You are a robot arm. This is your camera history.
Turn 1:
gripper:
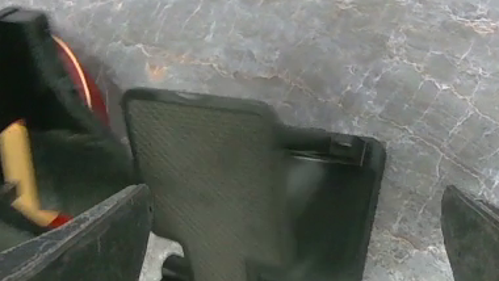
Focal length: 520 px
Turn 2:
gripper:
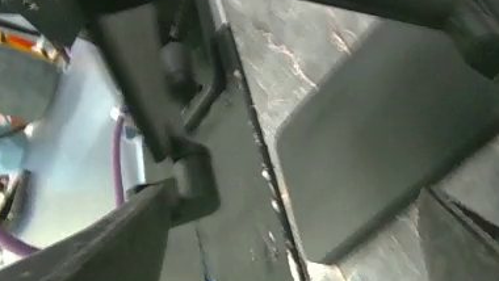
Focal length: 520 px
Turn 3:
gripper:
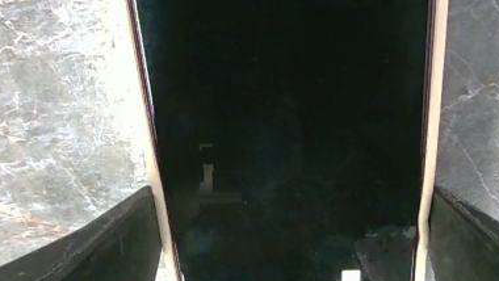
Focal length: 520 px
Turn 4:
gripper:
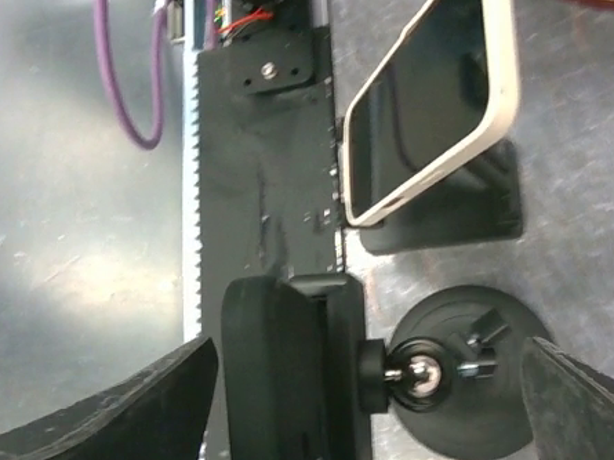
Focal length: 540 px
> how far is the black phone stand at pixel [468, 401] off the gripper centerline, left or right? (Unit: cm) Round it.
right: 6 cm
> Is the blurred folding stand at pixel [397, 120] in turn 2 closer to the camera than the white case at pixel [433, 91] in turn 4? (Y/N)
Y
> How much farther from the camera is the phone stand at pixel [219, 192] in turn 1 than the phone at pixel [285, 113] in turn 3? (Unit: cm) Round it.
7 cm
